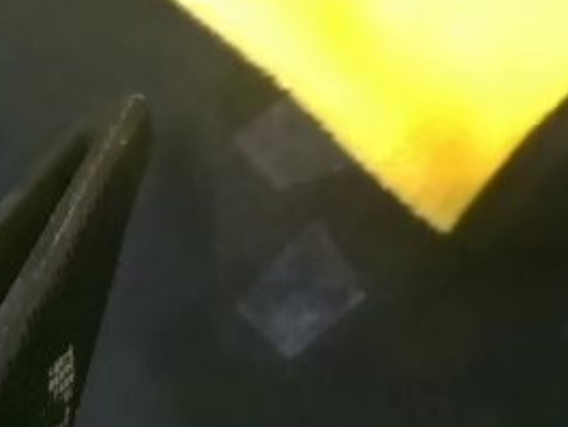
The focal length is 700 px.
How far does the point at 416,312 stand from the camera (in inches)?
5.91

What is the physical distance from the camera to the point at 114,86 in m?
0.14

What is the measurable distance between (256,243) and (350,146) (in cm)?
3.2

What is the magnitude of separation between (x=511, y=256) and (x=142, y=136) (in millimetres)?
79

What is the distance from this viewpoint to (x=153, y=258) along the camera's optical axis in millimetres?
152

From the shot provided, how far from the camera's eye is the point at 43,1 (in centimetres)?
13.7

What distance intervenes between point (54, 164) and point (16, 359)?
3.7cm

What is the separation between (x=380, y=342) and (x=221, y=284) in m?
0.04

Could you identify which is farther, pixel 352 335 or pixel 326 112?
pixel 352 335

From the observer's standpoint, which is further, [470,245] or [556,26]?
[470,245]

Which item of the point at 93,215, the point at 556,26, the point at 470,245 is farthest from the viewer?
the point at 470,245

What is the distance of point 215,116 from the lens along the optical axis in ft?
0.46

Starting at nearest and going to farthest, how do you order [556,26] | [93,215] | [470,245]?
[93,215] < [556,26] < [470,245]

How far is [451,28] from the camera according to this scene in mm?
126

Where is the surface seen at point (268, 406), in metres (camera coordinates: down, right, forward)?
(0.043, -0.003, 0.161)

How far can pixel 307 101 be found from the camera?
130 millimetres

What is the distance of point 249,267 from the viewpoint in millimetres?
151

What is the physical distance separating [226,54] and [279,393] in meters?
0.08

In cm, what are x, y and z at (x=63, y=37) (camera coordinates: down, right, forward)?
(-3.5, -4.3, 13.9)

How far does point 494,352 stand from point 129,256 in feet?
0.27

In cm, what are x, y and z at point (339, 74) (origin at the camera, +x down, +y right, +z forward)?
(-2.6, 1.1, 12.9)

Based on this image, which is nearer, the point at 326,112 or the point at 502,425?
the point at 326,112

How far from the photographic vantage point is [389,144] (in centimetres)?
13.1
